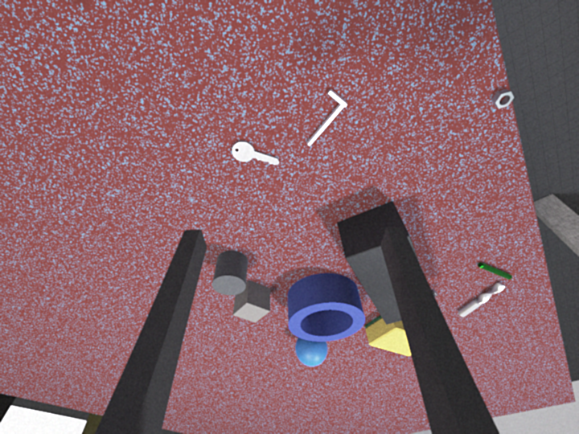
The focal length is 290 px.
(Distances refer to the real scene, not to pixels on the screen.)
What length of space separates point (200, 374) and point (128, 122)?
1.893 ft

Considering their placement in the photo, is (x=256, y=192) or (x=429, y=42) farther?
(x=256, y=192)

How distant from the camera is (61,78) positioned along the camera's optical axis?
23.1 cm

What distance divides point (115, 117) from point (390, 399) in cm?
91.5

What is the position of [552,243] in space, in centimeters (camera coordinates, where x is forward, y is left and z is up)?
(167.1, -152.6, -15.7)

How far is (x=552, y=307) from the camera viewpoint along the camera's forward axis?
498mm

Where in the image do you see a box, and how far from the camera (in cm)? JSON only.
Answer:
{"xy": [370, 256], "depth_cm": 30.3}

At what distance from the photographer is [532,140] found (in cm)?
122.0

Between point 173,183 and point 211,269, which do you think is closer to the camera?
point 173,183

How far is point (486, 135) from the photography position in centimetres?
27.7

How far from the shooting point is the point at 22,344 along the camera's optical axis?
0.518 metres

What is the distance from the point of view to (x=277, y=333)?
0.526 meters

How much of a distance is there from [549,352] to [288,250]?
668 mm

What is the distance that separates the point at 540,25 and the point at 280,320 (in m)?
1.248

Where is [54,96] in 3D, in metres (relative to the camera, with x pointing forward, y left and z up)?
(0.240, 0.196, 0.100)

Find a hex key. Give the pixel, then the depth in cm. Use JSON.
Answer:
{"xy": [330, 116], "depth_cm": 25.6}

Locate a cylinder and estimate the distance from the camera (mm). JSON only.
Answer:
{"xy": [230, 272], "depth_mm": 346}

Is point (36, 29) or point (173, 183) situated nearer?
point (36, 29)

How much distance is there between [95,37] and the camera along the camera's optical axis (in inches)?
8.39

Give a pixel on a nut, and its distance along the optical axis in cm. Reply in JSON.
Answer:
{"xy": [505, 100], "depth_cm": 25.2}

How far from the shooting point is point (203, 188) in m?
0.306

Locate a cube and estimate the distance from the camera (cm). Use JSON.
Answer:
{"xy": [252, 302], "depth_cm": 39.3}
